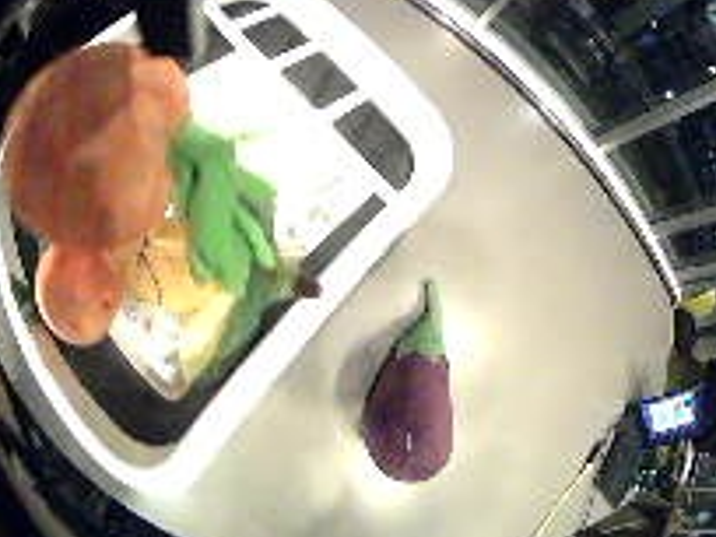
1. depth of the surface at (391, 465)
21.1 cm from the camera.
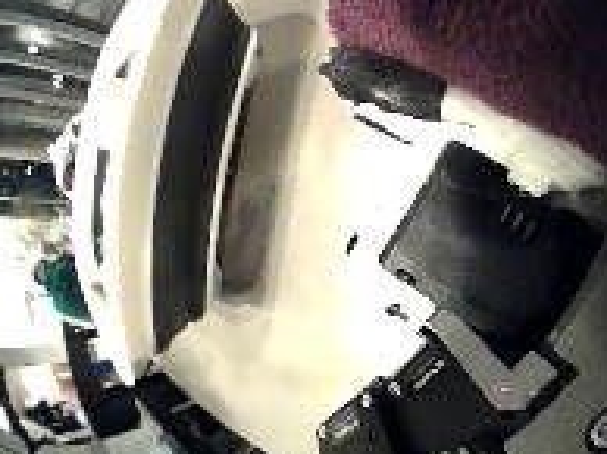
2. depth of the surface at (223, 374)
27.2 cm from the camera.
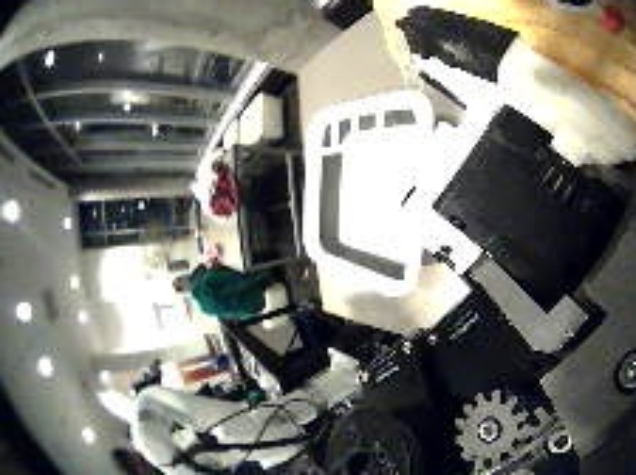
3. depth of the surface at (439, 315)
42.8 cm from the camera.
